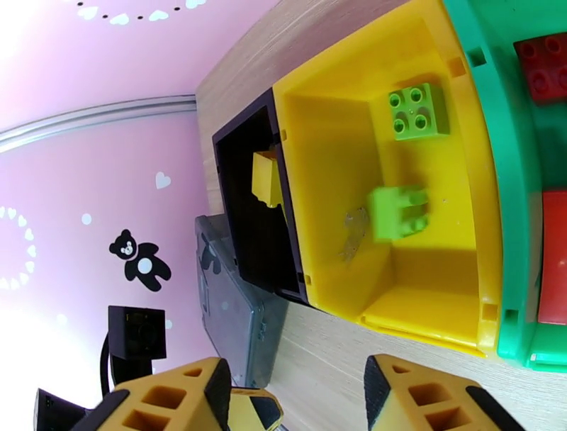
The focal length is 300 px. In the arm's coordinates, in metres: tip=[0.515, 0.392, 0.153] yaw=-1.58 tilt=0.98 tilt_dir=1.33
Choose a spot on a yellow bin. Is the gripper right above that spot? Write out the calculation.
Yellow bin: at (424, 315)
Going straight down, the gripper lands at: (471, 265)
Error right in the picture ≈ -0.013 m
Error up in the picture ≈ -0.030 m
Picture right, in the arm's axes = (cos(yaw), sin(yaw)) = (cos(-1.58), sin(-1.58)) = (-0.009, -1.000)
Picture up, in the arm's axes = (-sin(yaw), cos(yaw)) = (1.000, -0.009)
Move = error right × picture right + error up × picture up = -0.013 × (-0.009, -1.000) + (-0.030) × (1.000, -0.009) = (-0.030, 0.013) m
Target = tip + move = (0.515, 0.392) + (-0.030, 0.013) = (0.485, 0.405) m
Distance to move = √((-0.030)² + 0.013²) = 0.033 m
Lined up (within 0.02 m)? 0.033 ≥ 0.02, so no
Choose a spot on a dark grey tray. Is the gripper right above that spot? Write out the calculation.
Dark grey tray: at (234, 312)
Going straight down, the gripper lands at: (471, 265)
Error right in the picture ≈ -0.271 m
Error up in the picture ≈ -0.155 m
Picture right, in the arm's axes = (cos(yaw), sin(yaw)) = (cos(-1.58), sin(-1.58)) = (-0.009, -1.000)
Picture up, in the arm's axes = (-sin(yaw), cos(yaw)) = (1.000, -0.009)
Move = error right × picture right + error up × picture up = -0.271 × (-0.009, -1.000) + (-0.155) × (1.000, -0.009) = (-0.153, 0.272) m
Target = tip + move = (0.515, 0.392) + (-0.153, 0.272) = (0.362, 0.664) m
Distance to move = √((-0.153)² + 0.272²) = 0.312 m
Lined up (within 0.02 m)? 0.312 ≥ 0.02, so no
